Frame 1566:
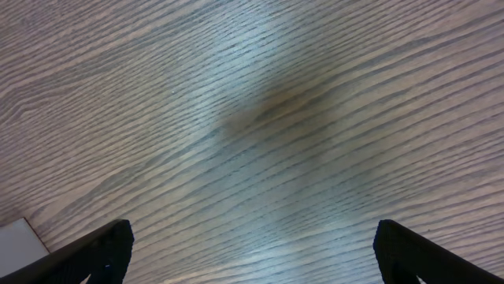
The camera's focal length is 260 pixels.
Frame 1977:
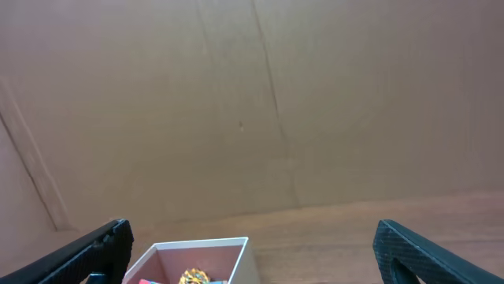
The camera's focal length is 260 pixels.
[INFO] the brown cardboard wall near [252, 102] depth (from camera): 62.4 centimetres
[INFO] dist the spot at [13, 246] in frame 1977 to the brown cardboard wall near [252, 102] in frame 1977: 93.6 centimetres
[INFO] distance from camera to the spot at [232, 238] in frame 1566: 23.9 centimetres
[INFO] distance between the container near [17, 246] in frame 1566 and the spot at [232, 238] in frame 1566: 20.0 centimetres
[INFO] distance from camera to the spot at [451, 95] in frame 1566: 19.3 centimetres
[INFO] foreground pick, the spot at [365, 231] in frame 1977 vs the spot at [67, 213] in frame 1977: the spot at [365, 231] in frame 1977
